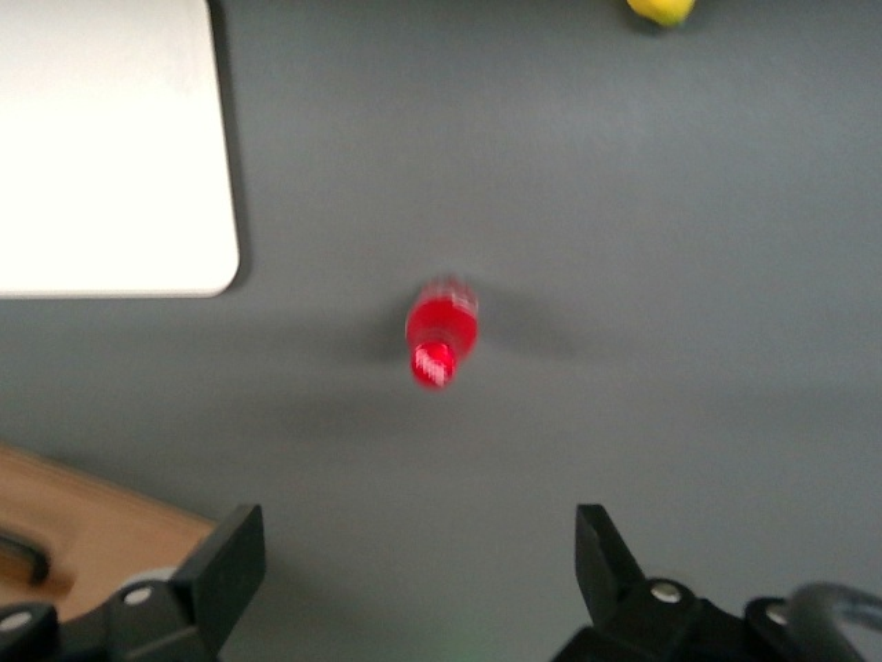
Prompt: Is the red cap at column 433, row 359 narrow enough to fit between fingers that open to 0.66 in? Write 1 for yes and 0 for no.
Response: 0

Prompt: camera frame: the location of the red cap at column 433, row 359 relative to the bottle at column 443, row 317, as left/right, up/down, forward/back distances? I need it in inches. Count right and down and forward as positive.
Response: (-0.2, +1.0, -2.0)

